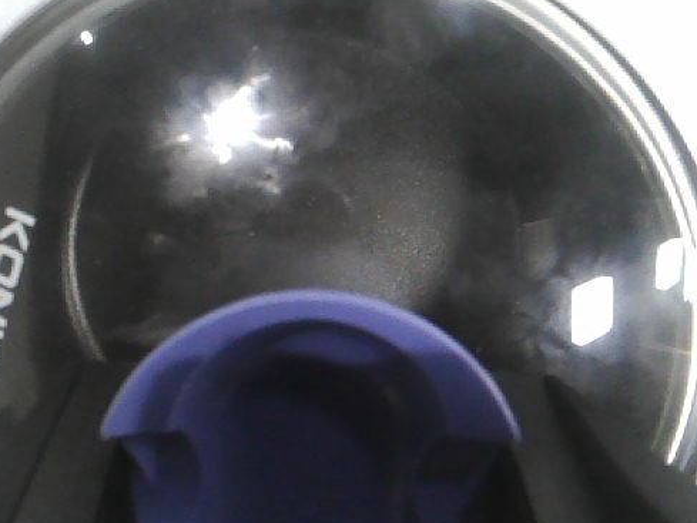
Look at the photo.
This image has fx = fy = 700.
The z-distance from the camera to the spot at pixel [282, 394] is 10.0cm.
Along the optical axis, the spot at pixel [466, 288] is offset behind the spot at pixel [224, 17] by 4.6cm.
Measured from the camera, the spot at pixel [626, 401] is 17.5cm away.
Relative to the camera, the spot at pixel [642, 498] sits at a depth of 8.0cm.
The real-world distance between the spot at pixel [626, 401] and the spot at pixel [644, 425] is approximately 0.7cm.
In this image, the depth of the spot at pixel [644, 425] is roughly 16.9cm.
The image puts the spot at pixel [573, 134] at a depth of 18.4cm.
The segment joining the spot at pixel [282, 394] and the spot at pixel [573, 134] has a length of 11.9cm.
